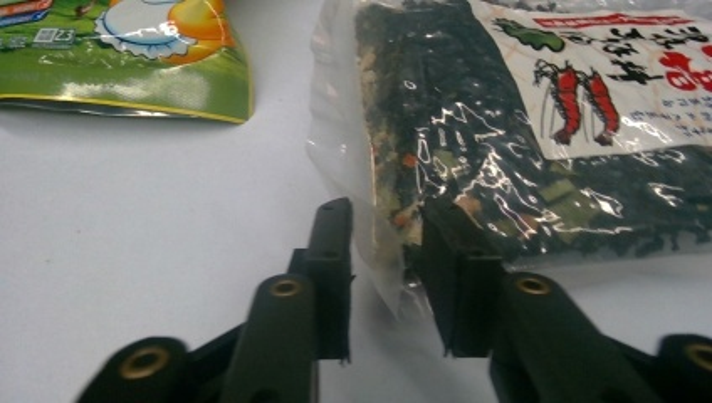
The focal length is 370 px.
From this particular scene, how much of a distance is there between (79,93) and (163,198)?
6.1cm

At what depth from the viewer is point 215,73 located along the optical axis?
16.1 centimetres

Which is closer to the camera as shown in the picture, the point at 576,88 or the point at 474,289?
the point at 474,289

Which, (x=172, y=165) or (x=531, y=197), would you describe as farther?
(x=172, y=165)

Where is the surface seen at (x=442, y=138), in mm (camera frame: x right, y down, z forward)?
(31, -22, 129)

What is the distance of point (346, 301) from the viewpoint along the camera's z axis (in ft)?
0.247

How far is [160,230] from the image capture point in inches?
5.40

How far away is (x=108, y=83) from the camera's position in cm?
15.4

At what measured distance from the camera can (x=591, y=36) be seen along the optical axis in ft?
0.538

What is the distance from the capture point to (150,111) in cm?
15.9

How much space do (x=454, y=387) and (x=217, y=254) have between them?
0.091 m

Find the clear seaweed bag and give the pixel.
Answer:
[536,133]

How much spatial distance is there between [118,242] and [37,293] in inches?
1.10

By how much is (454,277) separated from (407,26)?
13.0 cm

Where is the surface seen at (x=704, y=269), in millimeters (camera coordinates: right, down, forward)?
(128, 25, 133)

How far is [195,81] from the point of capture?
0.159 metres

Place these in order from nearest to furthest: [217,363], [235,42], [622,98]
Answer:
1. [217,363]
2. [622,98]
3. [235,42]

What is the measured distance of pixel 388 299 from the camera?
10.5 centimetres
